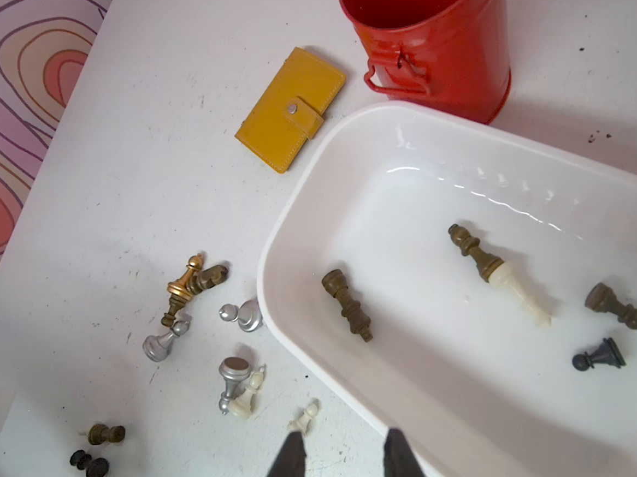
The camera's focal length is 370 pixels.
Lining my fingers up with the single storage box seen at column 493, row 423 takes a sideways move of 9.0 centimetres to the right.
